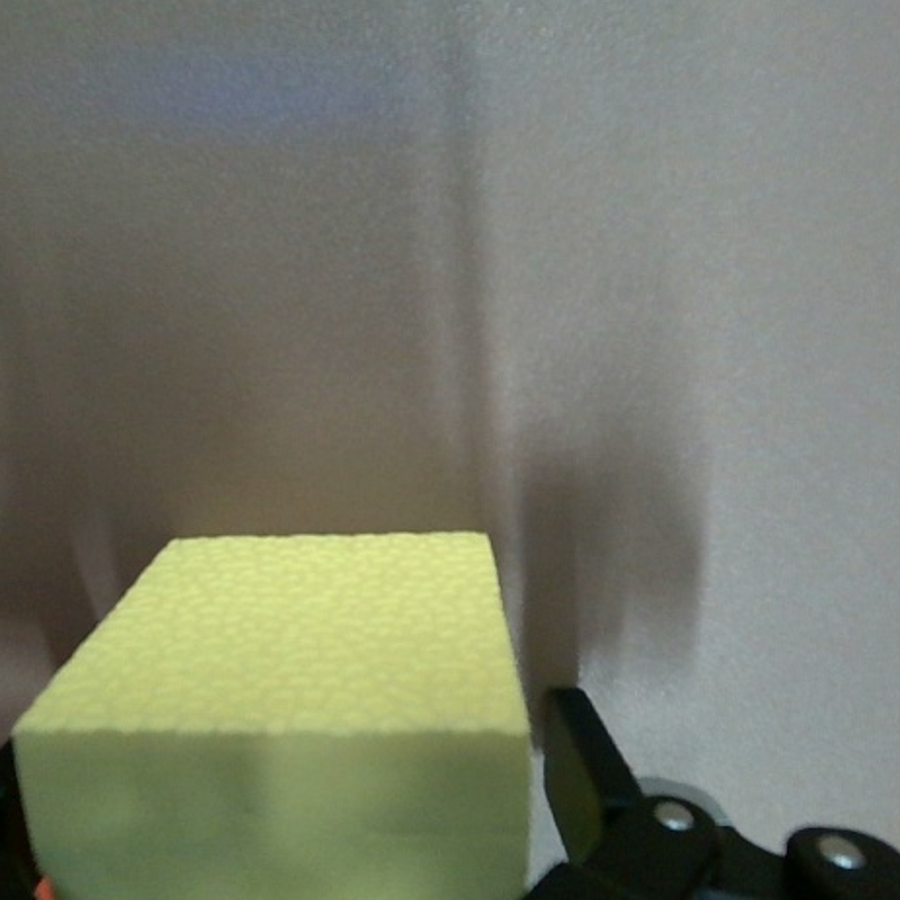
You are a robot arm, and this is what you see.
The distance between the lens and the block located at <291, 719> is 89 mm.
